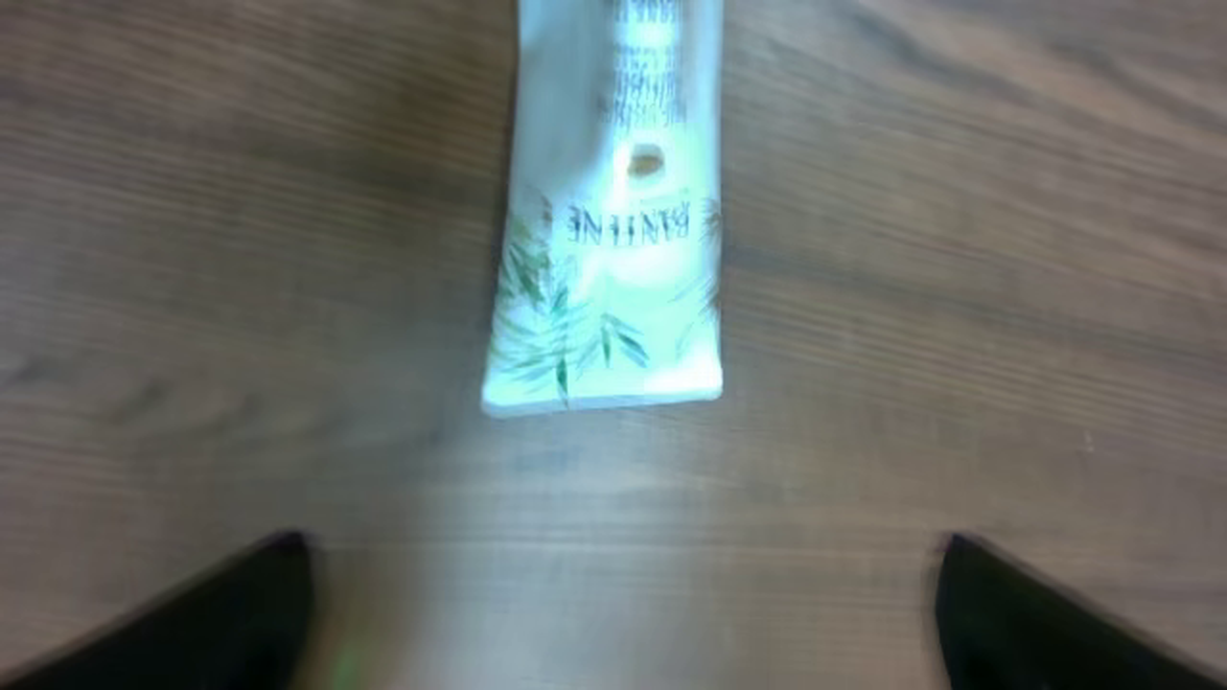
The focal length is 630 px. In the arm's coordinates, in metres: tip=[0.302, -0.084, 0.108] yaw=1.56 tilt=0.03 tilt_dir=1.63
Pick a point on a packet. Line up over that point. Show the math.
Packet: pixel (606, 307)
Where the gripper would land: (604, 337)
Gap right in the picture ≈ 0.001 m
Gap up in the picture ≈ 0.008 m
Picture right, in the arm's axes = (cos(yaw), sin(yaw)) = (cos(1.56), sin(1.56)) = (0.011, 1.000)
Picture up, in the arm's axes = (-sin(yaw), cos(yaw)) = (-1.000, 0.011)
Move = gap right × picture right + gap up × picture up = 0.001 × (0.011, 1.000) + 0.008 × (-1.000, 0.011) = (-0.008, 0.001) m
Target = tip + move = (0.302, -0.084) + (-0.008, 0.001) = (0.294, -0.083) m
Length of the move = √((-0.008)² + 0.001²) = 0.008 m
Lined up already (within 0.02 m)? 0.008 < 0.02, so yes
